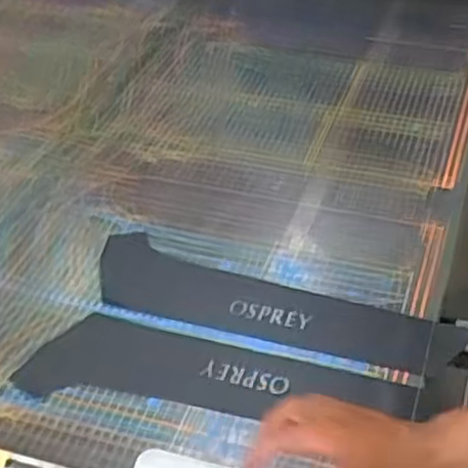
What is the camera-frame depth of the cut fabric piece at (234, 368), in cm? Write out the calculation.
Opposite edges: (34, 352), (416, 391)
Physical size across the view ≈ 39.7 cm
Apparent size = sqrt((416 - 34)^2 + (391 - 352)^2) = 384 px
Focal length ≈ 710 px
Distance from the camera = focal length * physical size / apparent size = 710 * 39.7 / 384 = 73.4 cm
